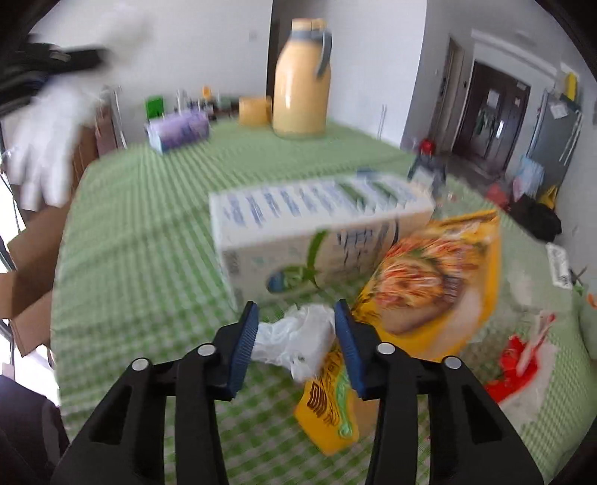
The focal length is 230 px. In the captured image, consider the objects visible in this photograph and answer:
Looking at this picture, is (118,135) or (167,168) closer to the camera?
(167,168)

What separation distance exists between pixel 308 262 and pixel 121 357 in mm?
192

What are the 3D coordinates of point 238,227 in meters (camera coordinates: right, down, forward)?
(-0.041, -0.014, 0.161)

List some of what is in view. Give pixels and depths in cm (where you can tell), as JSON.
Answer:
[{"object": "red wrapper", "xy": [518, 369]}, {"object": "crumpled white wrapper", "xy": [294, 338], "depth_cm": 13.1}, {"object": "yellow food packet", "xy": [429, 277]}, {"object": "white carton", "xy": [309, 227], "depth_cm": 17.0}]

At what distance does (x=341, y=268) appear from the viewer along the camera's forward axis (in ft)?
0.69

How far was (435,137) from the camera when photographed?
3221 millimetres

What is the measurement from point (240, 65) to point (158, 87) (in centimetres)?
99.5

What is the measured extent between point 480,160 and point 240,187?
5225mm

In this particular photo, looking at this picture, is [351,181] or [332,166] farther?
[332,166]

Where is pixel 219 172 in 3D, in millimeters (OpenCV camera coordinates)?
(-136, -131, 380)

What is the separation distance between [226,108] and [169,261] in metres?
2.34

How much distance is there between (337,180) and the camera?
0.757 ft

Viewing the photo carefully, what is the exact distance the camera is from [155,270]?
0.22 metres

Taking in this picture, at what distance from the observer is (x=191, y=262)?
0.757 feet

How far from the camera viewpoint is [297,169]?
0.41 metres

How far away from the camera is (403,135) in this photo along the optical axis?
96.21 inches

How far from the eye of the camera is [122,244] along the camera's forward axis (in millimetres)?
238

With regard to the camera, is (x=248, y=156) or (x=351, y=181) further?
(x=248, y=156)
